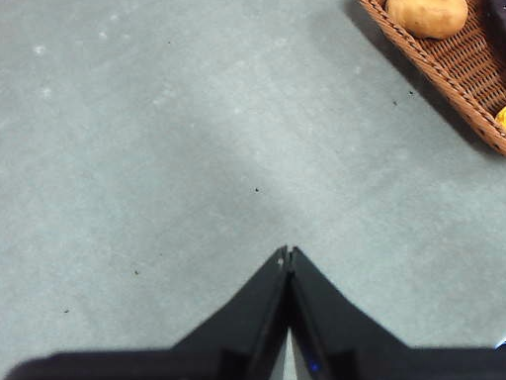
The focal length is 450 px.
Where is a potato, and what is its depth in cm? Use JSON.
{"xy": [427, 7], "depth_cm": 50.9}
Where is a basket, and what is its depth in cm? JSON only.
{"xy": [439, 69], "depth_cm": 47.1}
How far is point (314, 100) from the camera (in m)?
0.53
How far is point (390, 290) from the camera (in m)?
0.43
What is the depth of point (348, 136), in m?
0.51
